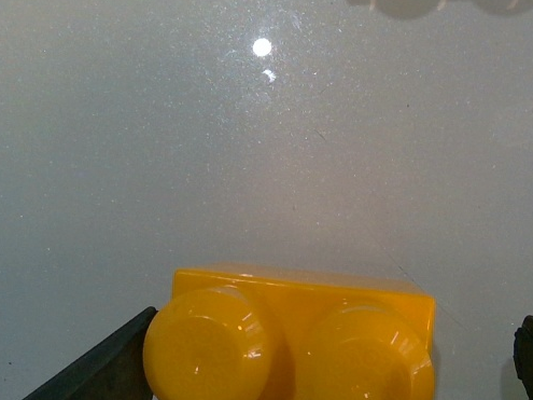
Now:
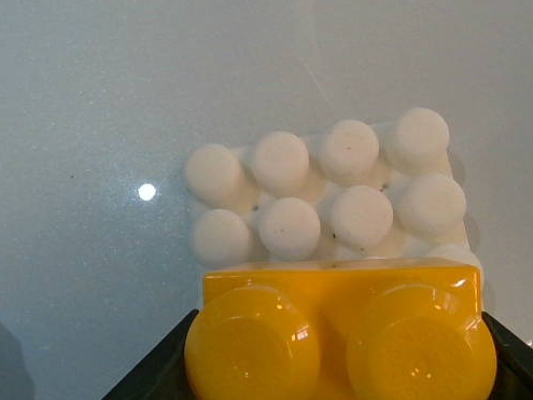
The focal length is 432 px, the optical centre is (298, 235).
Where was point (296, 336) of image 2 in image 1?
moved
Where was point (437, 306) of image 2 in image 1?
moved
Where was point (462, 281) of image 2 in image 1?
moved
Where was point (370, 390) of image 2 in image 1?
moved
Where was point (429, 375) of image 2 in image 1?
moved
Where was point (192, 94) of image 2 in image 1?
out of view
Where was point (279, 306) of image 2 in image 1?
moved
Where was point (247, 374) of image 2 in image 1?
moved
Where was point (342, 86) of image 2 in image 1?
out of view
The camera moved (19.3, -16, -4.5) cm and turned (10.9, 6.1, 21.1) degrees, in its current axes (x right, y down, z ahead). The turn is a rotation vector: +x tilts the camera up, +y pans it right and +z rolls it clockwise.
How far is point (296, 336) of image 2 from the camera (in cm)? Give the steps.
Same point in image 1: it moved, so can't triangulate
Depth ≈ 7.8 cm
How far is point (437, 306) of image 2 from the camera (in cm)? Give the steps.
Same point in image 1: it moved, so can't triangulate
Depth ≈ 7.6 cm
